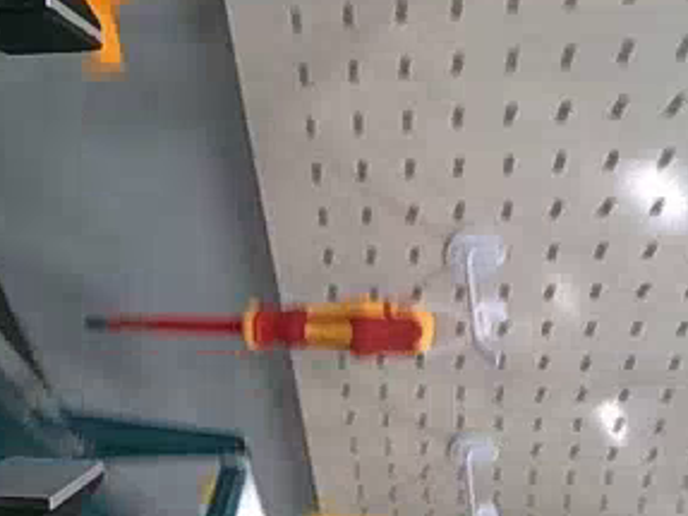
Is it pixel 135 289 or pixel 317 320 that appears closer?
pixel 317 320

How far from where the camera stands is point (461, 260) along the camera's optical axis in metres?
0.335

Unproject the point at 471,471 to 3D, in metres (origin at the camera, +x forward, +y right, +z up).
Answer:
(0.419, 0.104, -0.175)

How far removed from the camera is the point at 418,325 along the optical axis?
0.863ft

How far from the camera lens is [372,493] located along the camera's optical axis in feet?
1.486

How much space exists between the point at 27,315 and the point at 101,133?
201 millimetres

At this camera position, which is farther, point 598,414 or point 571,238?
point 598,414

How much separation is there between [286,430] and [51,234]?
0.258 meters

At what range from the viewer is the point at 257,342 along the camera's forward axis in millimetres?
281

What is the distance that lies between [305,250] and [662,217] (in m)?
0.222

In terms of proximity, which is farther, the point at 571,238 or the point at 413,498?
the point at 413,498

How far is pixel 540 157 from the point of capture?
0.297 meters

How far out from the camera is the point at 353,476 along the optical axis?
447mm

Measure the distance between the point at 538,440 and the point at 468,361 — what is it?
0.307 feet

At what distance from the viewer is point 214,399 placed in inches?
18.56

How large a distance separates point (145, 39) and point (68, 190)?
0.134 metres

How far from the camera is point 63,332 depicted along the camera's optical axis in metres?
0.466

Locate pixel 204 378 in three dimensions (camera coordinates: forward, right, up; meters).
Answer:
(0.461, -0.121, -0.106)

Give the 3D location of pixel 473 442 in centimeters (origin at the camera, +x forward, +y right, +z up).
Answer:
(40.4, 10.2, -14.5)

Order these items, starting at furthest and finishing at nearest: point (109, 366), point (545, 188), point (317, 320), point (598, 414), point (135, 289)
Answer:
point (109, 366) → point (135, 289) → point (598, 414) → point (545, 188) → point (317, 320)

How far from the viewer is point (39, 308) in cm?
45.8

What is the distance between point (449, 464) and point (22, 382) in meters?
0.311

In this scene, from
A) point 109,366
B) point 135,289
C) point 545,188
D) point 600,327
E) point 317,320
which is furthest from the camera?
point 109,366
